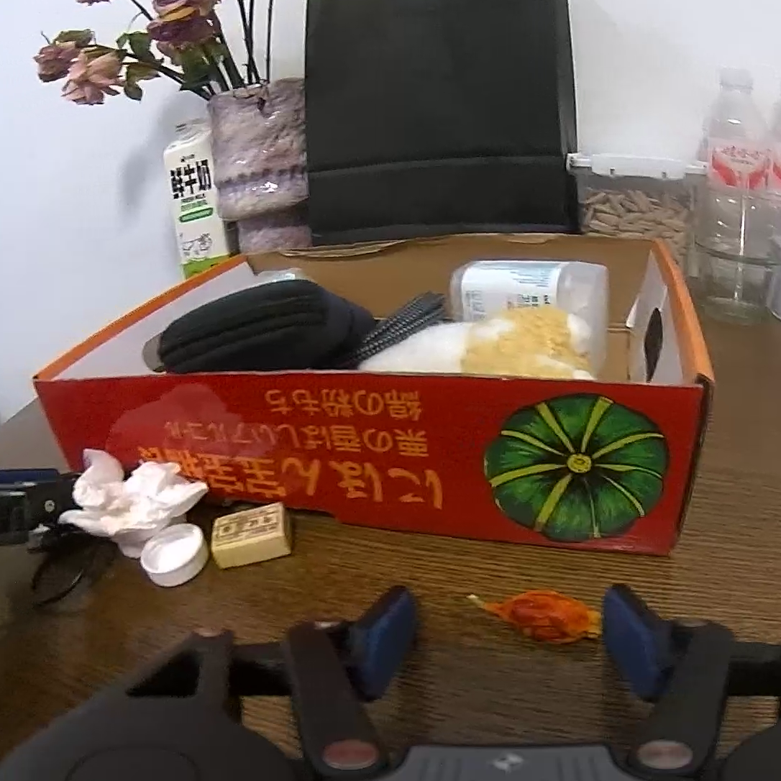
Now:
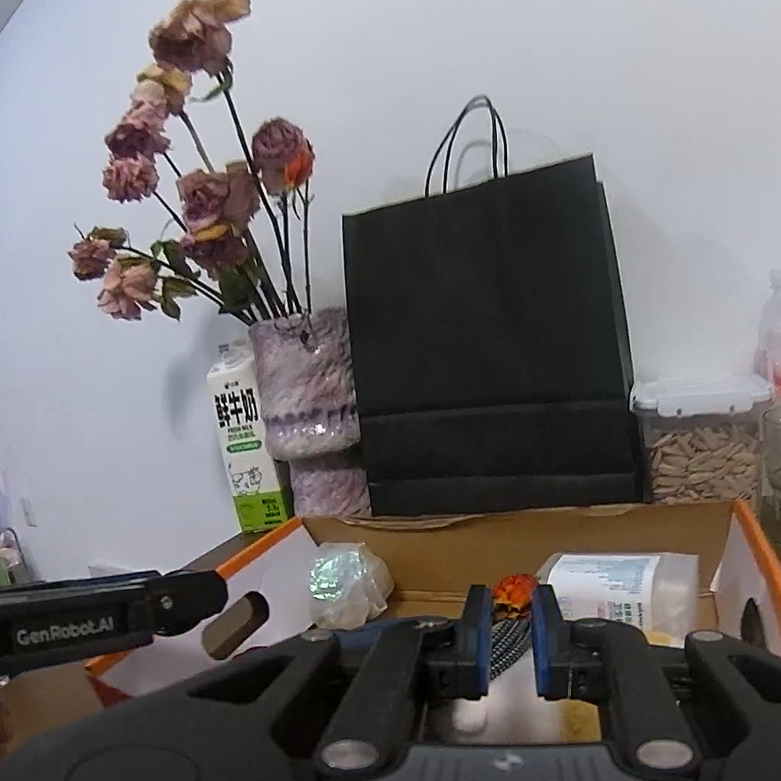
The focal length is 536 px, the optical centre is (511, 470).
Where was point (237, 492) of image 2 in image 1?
[187, 260]
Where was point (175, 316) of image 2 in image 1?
[137, 98]
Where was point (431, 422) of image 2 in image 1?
[375, 174]
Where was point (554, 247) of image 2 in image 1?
[506, 21]
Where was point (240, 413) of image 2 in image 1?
[194, 183]
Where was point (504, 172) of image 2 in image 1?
out of view
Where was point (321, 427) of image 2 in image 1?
[271, 185]
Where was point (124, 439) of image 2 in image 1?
[78, 237]
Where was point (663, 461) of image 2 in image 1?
[595, 217]
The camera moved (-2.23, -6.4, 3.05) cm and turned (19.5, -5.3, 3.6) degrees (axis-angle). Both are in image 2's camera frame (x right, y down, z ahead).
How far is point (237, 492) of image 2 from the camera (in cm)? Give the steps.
Match in image 1: (187, 260)
Lens distortion: too large to triangulate
Estimated depth ≈ 60.1 cm
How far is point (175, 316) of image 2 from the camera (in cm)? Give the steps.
Match in image 1: (137, 98)
Lens distortion: too large to triangulate
Estimated depth ≈ 48.6 cm
